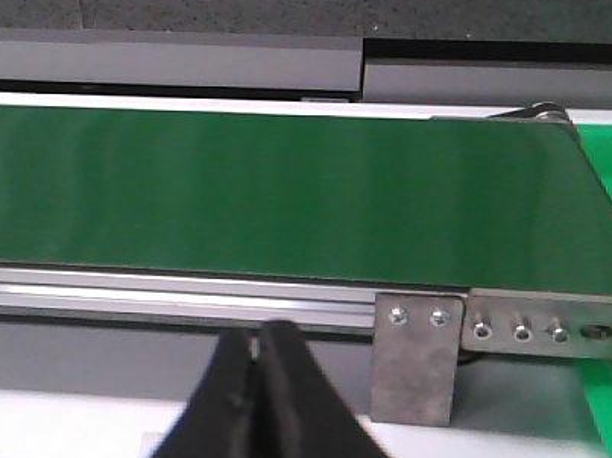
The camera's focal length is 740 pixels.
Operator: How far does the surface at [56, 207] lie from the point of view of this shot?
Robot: It's about 13.3 in away.
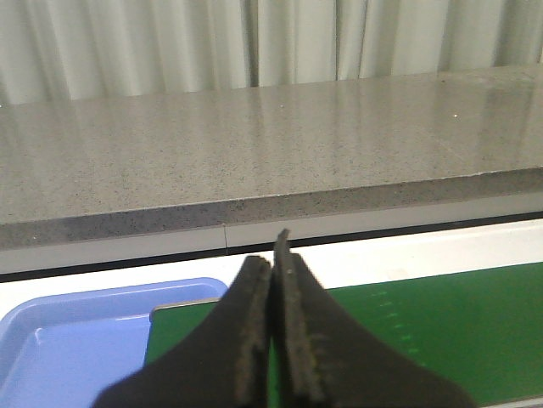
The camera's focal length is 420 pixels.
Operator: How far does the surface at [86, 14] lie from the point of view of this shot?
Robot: It's about 39.5 in away.
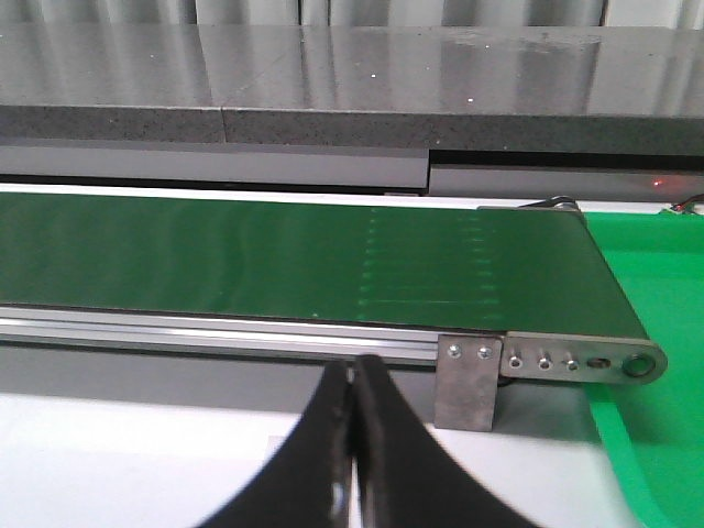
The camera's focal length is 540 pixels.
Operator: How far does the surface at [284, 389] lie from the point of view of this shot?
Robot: It's about 13.8 in away.
